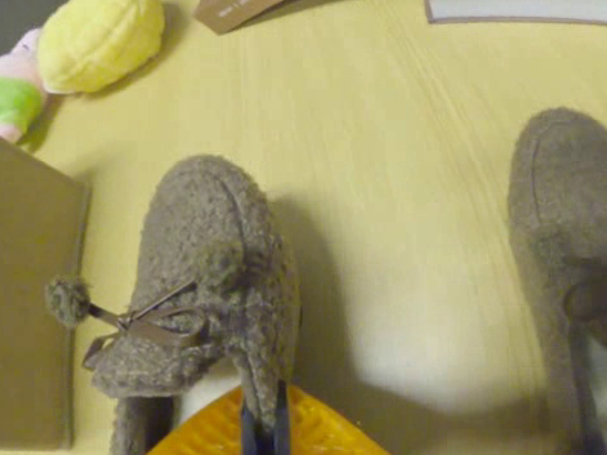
shallower of the yellow plush toy at pixel 101,32 and the small pink-and-green doll at pixel 4,94	yellow plush toy
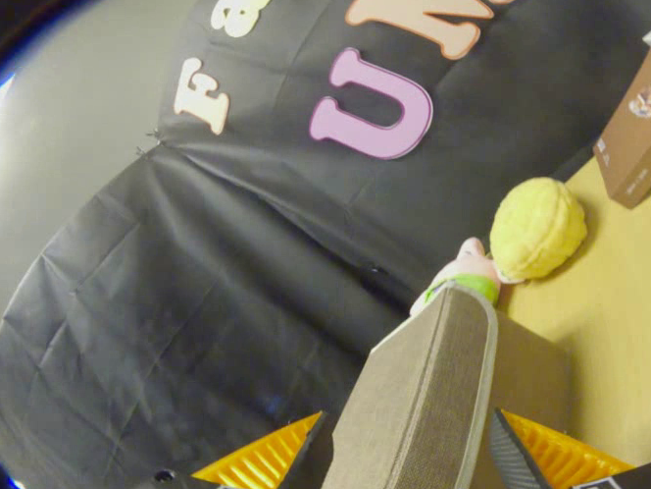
shallower of the storage box at pixel 539,368 and the spot at 414,433	spot at 414,433
